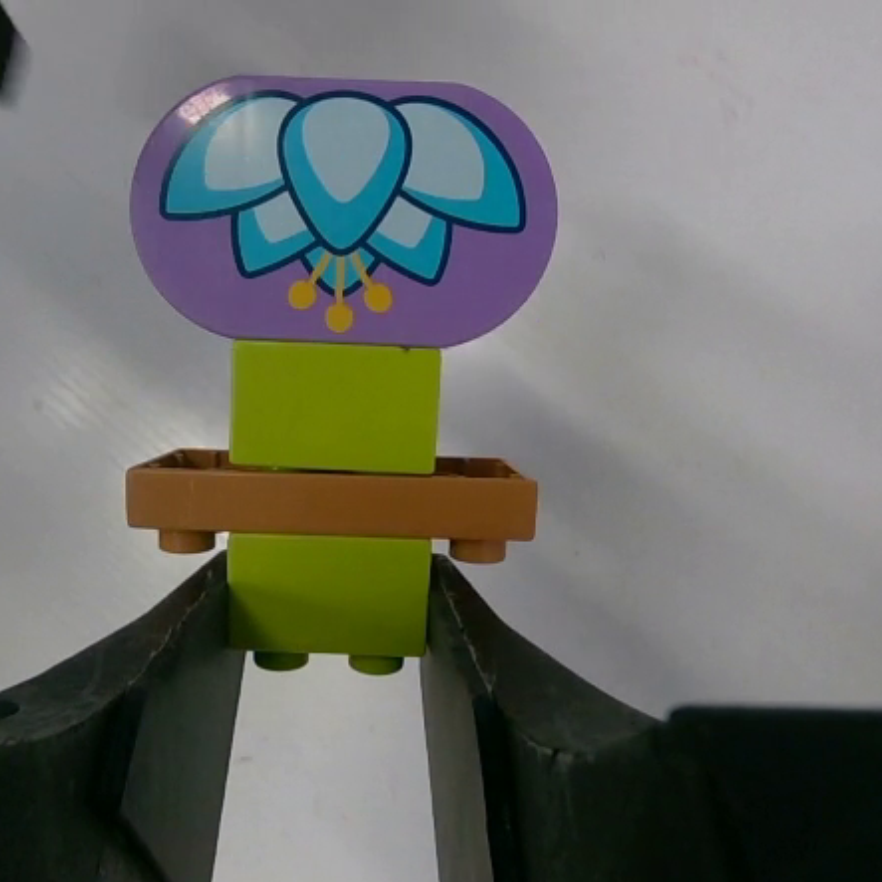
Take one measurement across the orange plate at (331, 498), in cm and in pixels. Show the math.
True span ≈ 6.4 cm
Edge pixels: (126, 497), (535, 512)
Span in the image = √((535 − 126)² + (512 − 497)²) = 409 px
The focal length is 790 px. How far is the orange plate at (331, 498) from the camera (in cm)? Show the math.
Distance = focal length × true span / span in the image = 790 × 6.4 / 409 = 12.4 cm
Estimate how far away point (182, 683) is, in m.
0.10
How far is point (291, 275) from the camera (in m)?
0.12
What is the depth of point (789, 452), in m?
0.24
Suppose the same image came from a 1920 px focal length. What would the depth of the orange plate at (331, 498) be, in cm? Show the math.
Distance = focal length × true span / span in the image = 1920 × 6.4 / 409 = 30.0 cm
